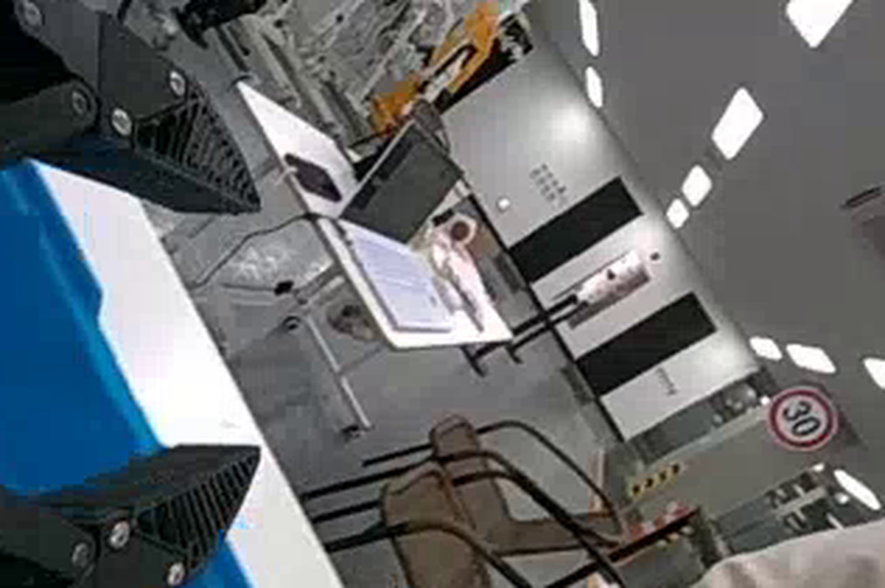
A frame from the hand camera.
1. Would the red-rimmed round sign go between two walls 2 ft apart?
Yes
